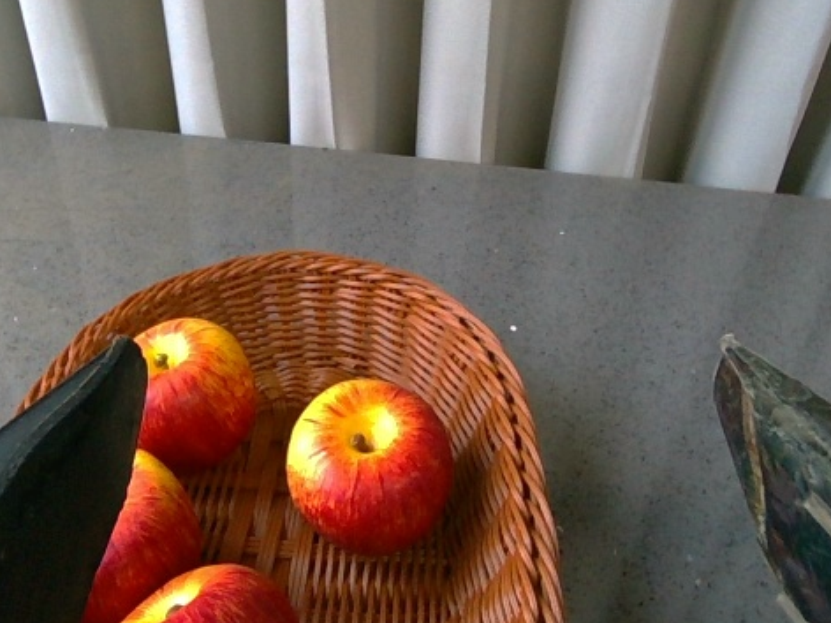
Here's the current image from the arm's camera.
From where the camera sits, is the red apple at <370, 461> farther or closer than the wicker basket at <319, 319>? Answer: closer
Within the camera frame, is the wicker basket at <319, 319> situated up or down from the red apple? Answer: up
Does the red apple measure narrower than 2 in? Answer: no
